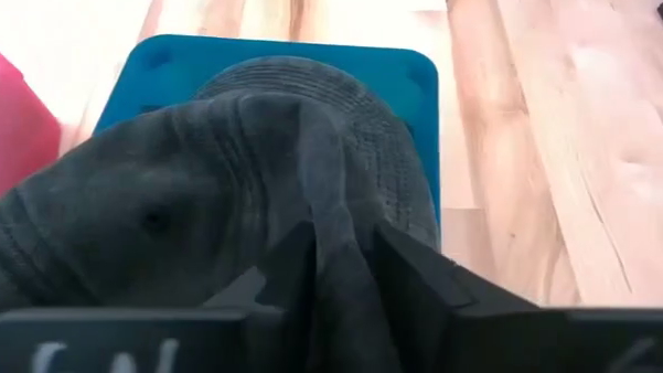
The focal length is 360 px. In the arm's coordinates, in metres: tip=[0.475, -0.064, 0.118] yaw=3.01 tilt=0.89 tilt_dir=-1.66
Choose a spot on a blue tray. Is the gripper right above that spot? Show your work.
Blue tray: at (426, 97)
Spot straight below the gripper: (346, 240)
Gap right in the picture ≈ 0.055 m
Gap up in the picture ≈ 0.112 m
Picture right, in the arm's axes = (cos(yaw), sin(yaw)) = (cos(3.01), sin(3.01)) = (-0.991, 0.131)
Picture up, in the arm's axes = (-sin(yaw), cos(yaw)) = (-0.131, -0.991)
Move = gap right · picture right + gap up · picture up = 0.055 · (-0.991, 0.131) + 0.112 · (-0.131, -0.991) = (-0.069, -0.104) m
Goal = tip + move = (0.475, -0.064) + (-0.069, -0.104) = (0.406, -0.168) m
Distance to move = √((-0.069)² + (-0.104)²) = 0.125 m
Lined up (within 0.02 m)? 0.125 ≥ 0.02, so no
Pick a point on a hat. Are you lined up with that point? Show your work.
Hat: at (200, 174)
Spot straight below the gripper: (346, 240)
Gap right in the picture ≈ -0.050 m
Gap up in the picture ≈ 0.024 m
Picture right, in the arm's axes = (cos(yaw), sin(yaw)) = (cos(3.01), sin(3.01)) = (-0.991, 0.131)
Picture up, in the arm's axes = (-sin(yaw), cos(yaw)) = (-0.131, -0.991)
Move = gap right · picture right + gap up · picture up = -0.050 · (-0.991, 0.131) + 0.024 · (-0.131, -0.991) = (0.046, -0.030) m
Goal = tip + move = (0.475, -0.064) + (0.046, -0.030) = (0.521, -0.094) m
Distance to move = √(0.046² + (-0.030)²) = 0.055 m
Lined up (within 0.02 m)? 0.055 ≥ 0.02, so no
